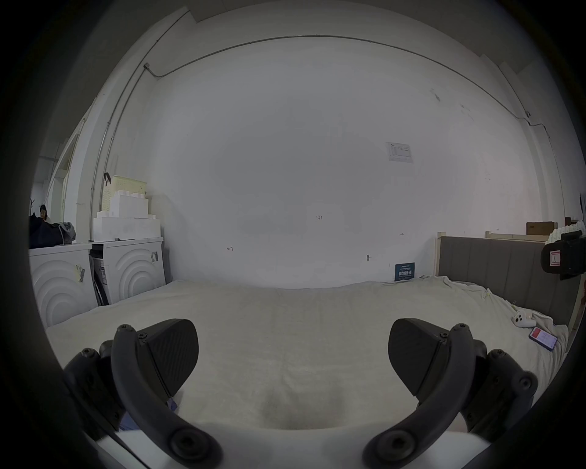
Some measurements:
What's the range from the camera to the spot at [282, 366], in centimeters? 39 cm
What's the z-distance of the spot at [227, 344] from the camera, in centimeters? 48 cm
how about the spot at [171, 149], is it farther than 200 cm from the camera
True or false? False
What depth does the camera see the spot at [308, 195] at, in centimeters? 117 cm
